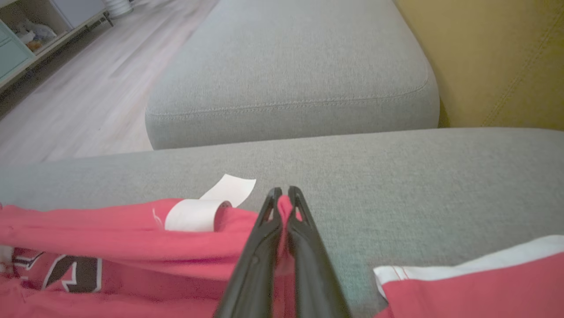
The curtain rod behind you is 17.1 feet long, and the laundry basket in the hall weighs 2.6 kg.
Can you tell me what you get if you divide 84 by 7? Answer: 84 divided by 7 is 12.
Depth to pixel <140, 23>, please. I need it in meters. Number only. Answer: 2.023
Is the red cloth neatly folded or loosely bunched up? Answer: Loosely bunched up
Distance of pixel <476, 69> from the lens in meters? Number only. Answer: 0.314
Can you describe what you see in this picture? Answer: My gripper is over a red garment with white labelling, which lies on a grey upholstered sofa with a mustard-yellow section behind it.
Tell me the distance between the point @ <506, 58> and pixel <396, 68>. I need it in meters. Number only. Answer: 0.136
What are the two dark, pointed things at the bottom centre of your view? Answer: Your gripper's fingers
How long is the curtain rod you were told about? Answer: The curtain rod is 17.1 feet long.
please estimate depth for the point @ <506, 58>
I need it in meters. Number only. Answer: 0.267
